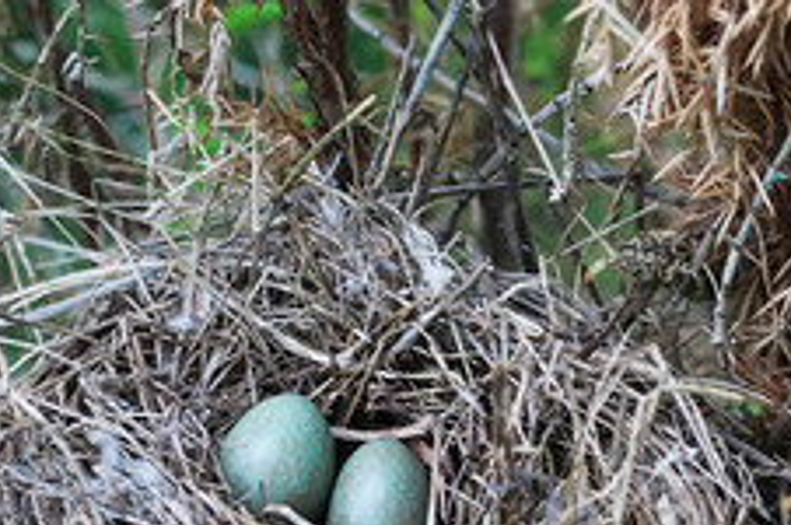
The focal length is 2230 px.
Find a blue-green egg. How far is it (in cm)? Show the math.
Location: (281, 456)
Edges: (253, 407), (316, 519)
Size in pixels = √((316 - 253)² + (519 - 407)²) = 129 px
Actual size ≈ 2.8 cm
Depth = focal length · actual size / size in pixels = 2230 · 2.8 / 129 = 48.4 cm
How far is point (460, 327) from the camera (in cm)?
50.2
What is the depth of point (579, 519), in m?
0.46
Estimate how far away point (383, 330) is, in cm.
50.3
